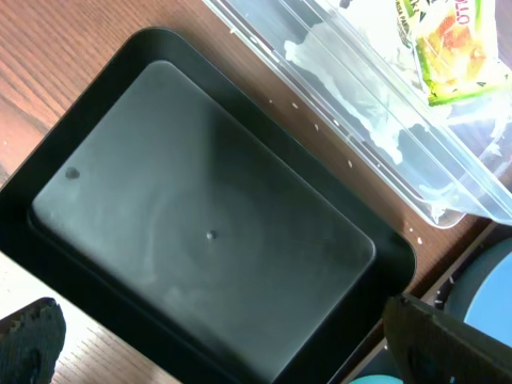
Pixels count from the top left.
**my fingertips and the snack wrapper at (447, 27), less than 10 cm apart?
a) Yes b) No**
b) No

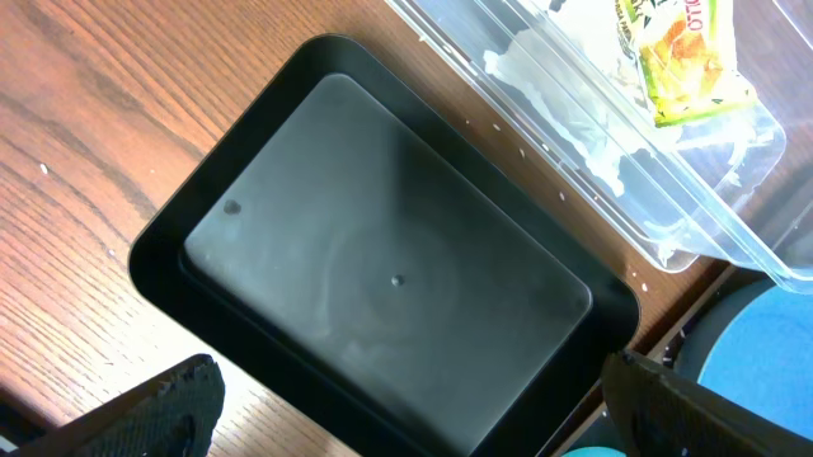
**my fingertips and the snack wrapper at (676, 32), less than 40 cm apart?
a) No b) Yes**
b) Yes

